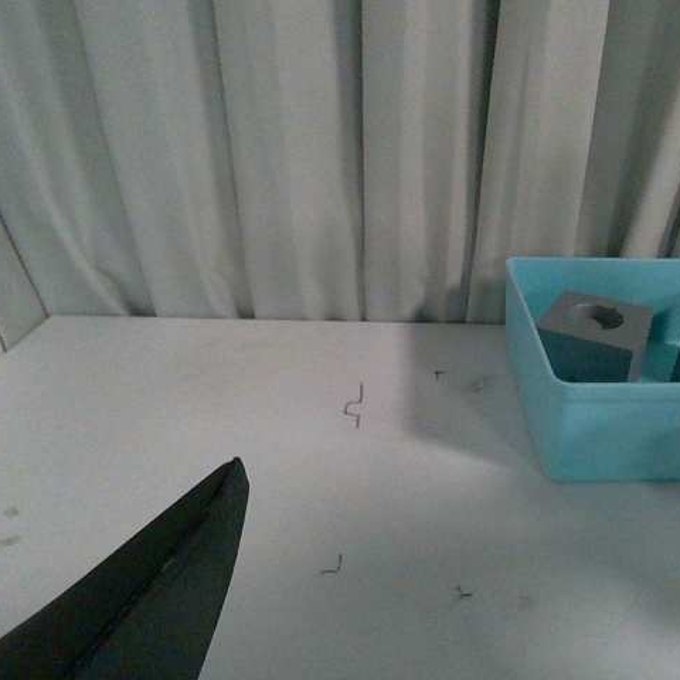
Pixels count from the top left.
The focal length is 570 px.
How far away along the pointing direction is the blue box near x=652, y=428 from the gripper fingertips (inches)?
Close to 10.1 inches.
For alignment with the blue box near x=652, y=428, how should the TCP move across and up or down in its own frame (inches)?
It's 6.7 inches to the right and 7.6 inches down.
